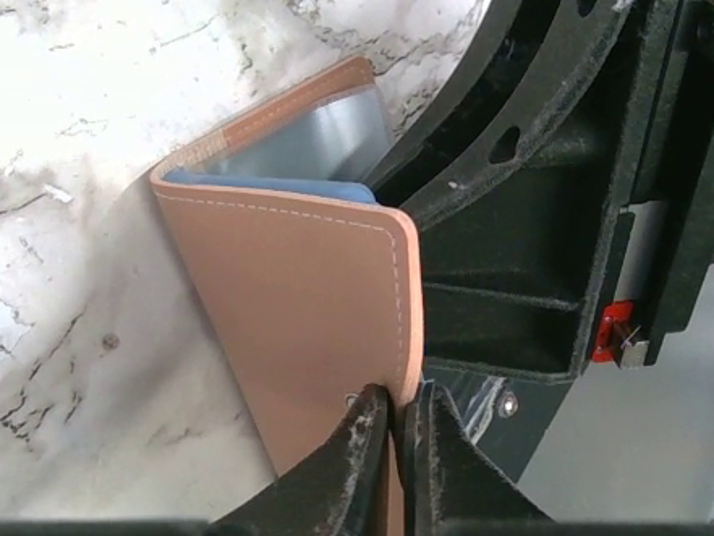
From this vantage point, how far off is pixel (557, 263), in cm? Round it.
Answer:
roughly 17 centimetres
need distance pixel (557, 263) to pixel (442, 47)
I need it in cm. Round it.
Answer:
roughly 12 centimetres
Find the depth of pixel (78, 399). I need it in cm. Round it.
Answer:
roughly 16 centimetres
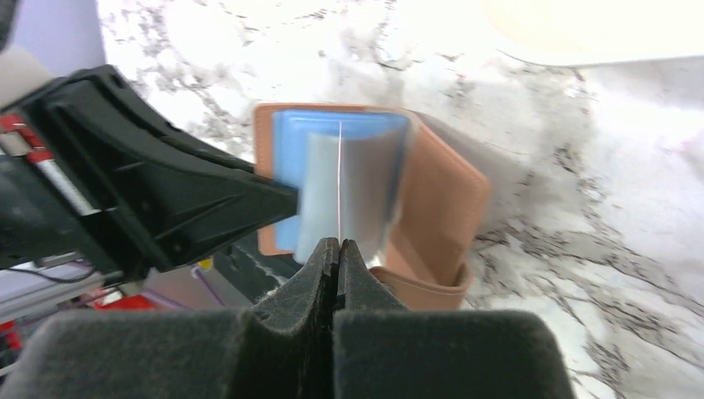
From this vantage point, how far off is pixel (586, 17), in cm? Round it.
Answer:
roughly 14 centimetres
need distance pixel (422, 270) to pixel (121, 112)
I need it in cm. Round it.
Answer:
roughly 17 centimetres
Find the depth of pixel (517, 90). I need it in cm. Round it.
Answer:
roughly 17 centimetres
